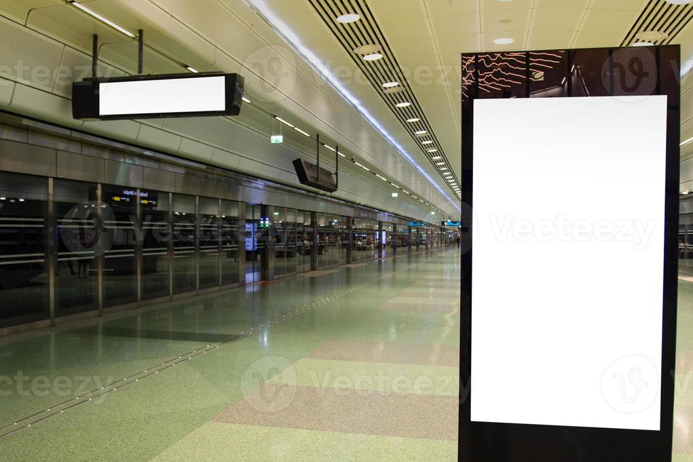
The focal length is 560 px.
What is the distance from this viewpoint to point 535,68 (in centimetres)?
277

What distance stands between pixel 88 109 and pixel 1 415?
12.5 ft

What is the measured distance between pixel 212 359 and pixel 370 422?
2.84m

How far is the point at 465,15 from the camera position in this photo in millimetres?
8207

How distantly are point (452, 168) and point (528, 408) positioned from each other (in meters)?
26.5

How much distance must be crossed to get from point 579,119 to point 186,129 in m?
9.27

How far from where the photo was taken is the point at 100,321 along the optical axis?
31.1ft

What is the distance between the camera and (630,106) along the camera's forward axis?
273 cm

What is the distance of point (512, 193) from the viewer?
278 centimetres

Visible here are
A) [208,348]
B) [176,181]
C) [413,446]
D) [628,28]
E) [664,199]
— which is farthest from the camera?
[176,181]

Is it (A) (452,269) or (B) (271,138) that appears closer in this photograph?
(B) (271,138)

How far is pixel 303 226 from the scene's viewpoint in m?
21.7

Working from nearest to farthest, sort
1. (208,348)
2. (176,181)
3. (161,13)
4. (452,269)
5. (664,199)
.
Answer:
(664,199)
(161,13)
(208,348)
(176,181)
(452,269)

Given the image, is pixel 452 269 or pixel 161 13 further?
pixel 452 269

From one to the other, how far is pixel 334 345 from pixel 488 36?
17.8ft

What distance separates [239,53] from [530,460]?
659cm

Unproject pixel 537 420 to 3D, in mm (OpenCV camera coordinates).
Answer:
(936, 935, 2768)

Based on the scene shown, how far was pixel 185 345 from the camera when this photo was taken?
748cm

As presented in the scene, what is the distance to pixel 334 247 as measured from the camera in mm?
27186

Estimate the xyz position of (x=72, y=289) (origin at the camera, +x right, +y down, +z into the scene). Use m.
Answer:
(-5.33, 1.14, 10.52)

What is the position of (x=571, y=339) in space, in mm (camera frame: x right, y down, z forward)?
(1090, 531, 2760)

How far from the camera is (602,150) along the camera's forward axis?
2743mm

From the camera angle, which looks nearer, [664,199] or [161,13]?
[664,199]
